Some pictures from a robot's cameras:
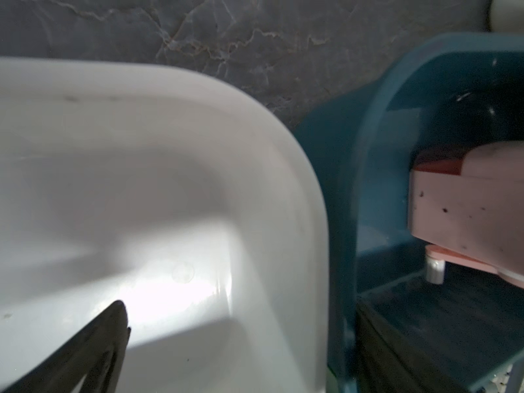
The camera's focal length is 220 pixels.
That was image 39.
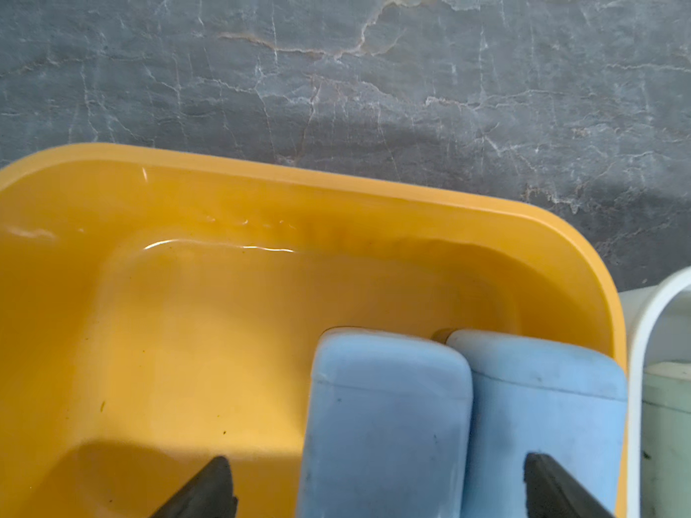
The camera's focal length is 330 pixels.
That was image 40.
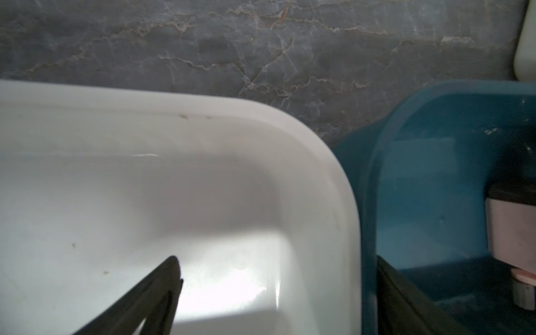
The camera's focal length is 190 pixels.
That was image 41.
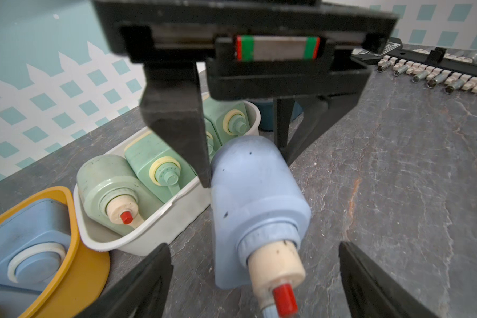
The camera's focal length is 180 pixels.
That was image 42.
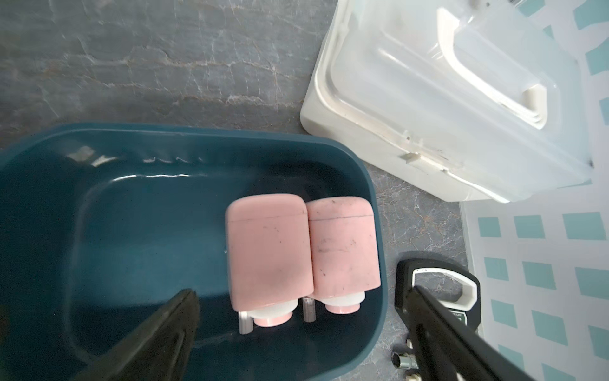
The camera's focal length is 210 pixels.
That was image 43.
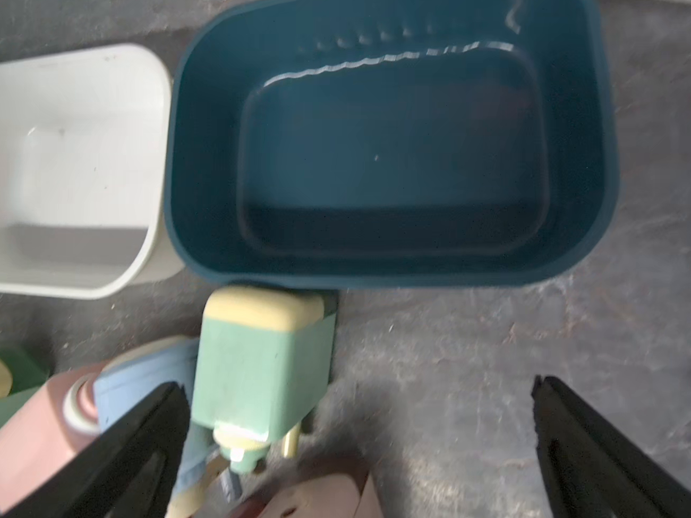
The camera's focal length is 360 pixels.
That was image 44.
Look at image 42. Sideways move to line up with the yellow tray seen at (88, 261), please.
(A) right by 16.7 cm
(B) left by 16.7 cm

(B)

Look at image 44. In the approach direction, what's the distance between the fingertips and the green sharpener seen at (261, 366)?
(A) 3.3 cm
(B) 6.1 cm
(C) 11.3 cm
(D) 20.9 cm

(B)

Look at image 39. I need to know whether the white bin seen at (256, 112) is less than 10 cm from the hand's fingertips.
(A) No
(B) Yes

(B)

